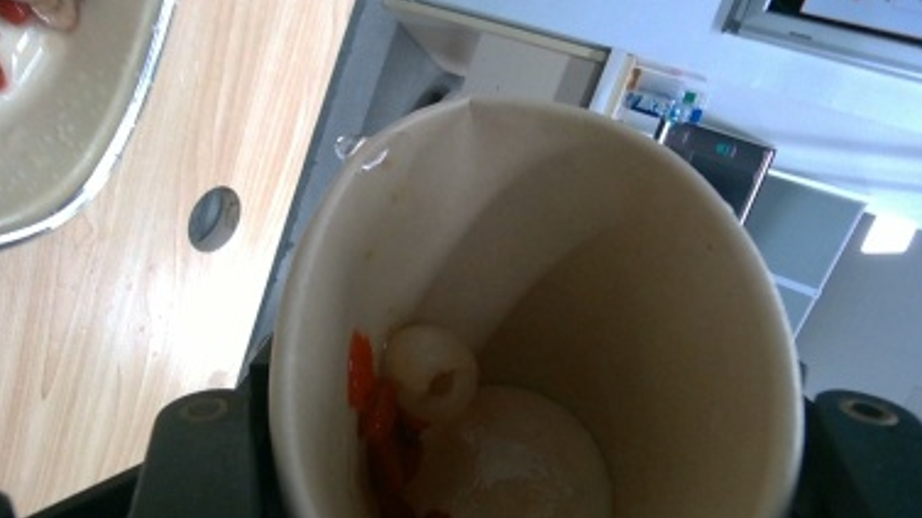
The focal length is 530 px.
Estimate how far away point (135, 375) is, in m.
0.365
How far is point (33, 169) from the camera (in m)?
0.137
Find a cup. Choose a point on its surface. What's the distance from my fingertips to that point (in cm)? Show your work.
Where the fingertips would meet: pixel (498, 306), depth ~ 11.2 cm
Cup: pixel (517, 226), depth ~ 11.7 cm
Ahead = object depth - fingertip depth = 11.7 - 11.2 = 0.5 cm
Right of the fingertips ~ 0.5 cm
Down from the fingertips ~ -1.7 cm
Straight-line distance = sqrt(ahead**2 + right**2 + down**2) = sqrt(0.5**2 + 0.5**2 + (-1.7)**2) = 1.8 cm
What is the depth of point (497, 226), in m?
0.117
